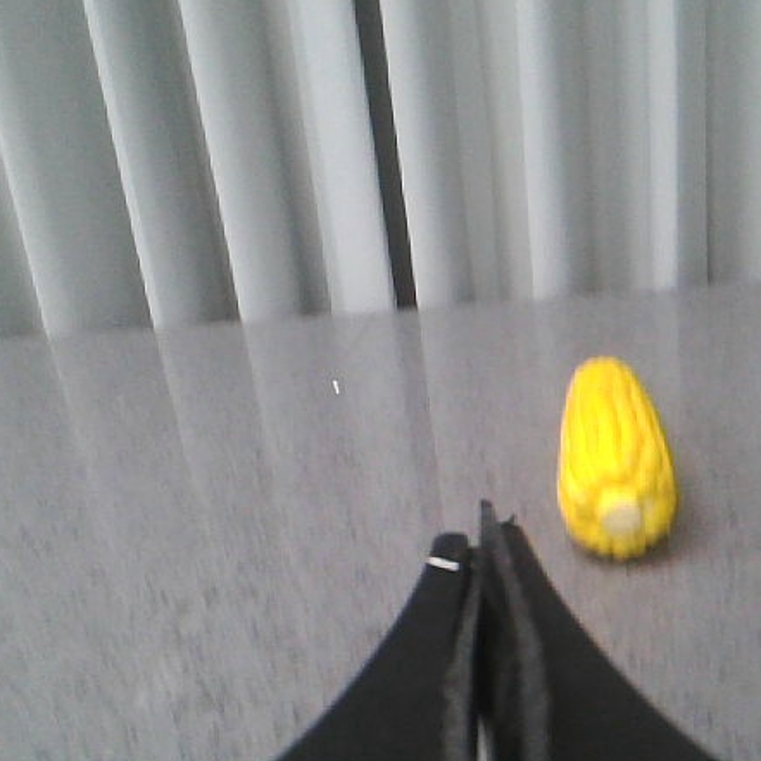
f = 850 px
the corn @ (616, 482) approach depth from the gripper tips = 21 centimeters
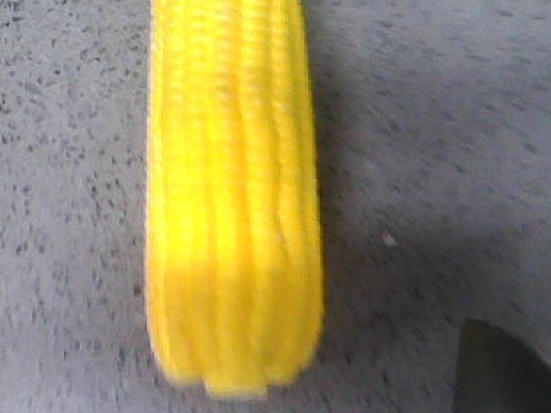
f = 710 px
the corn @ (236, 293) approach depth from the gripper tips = 7 centimeters
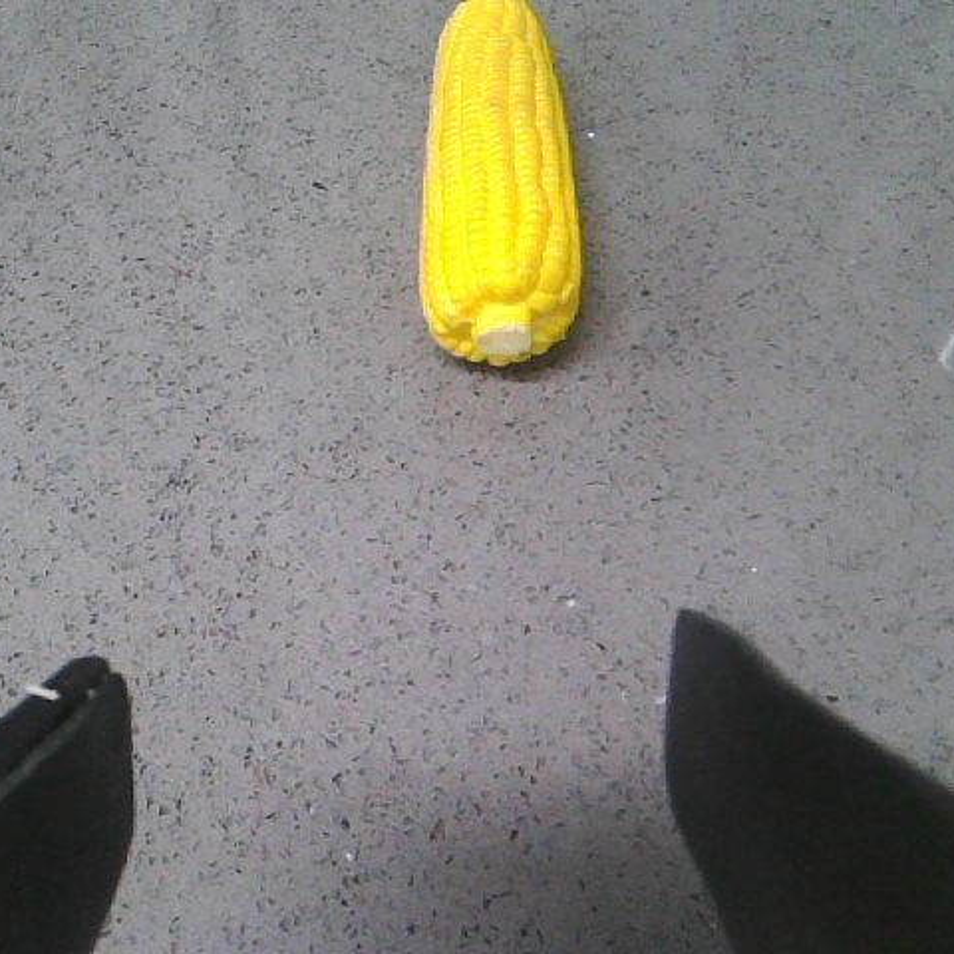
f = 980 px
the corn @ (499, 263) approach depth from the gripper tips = 19 centimeters
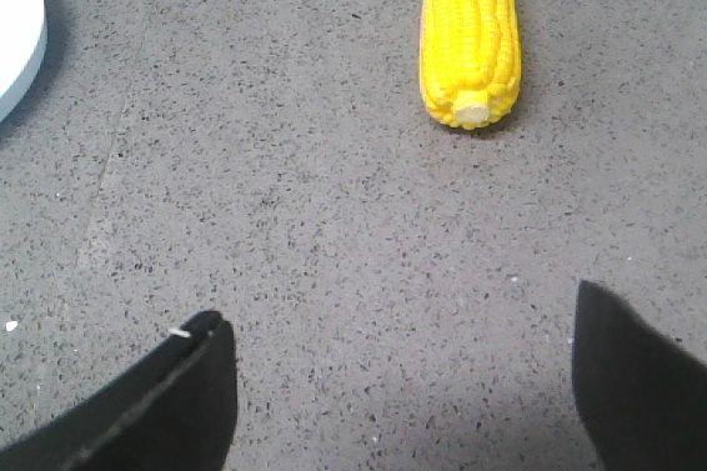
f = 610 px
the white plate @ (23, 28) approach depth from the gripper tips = 26 centimeters
